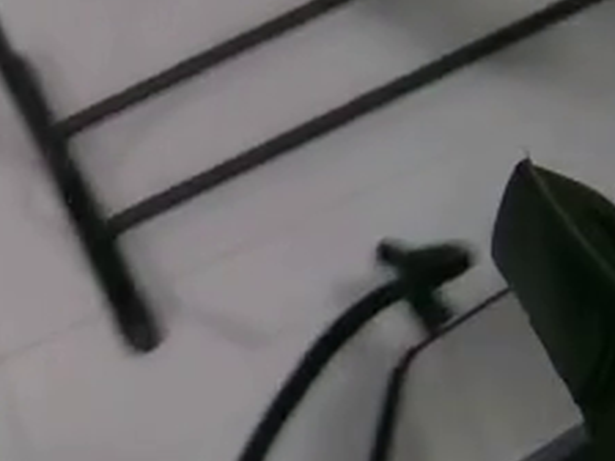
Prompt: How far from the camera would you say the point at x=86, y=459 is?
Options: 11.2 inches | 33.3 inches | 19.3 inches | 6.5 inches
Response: 33.3 inches

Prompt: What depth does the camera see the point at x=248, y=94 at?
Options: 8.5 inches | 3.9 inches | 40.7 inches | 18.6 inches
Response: 40.7 inches

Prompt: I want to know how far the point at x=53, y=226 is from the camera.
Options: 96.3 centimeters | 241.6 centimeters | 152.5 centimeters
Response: 96.3 centimeters

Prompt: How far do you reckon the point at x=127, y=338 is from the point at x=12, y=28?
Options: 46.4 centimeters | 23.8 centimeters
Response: 46.4 centimeters

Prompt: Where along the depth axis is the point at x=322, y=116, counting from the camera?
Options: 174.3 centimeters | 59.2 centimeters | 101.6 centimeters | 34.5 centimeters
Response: 101.6 centimeters

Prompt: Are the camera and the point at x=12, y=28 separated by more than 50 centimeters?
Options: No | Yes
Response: Yes

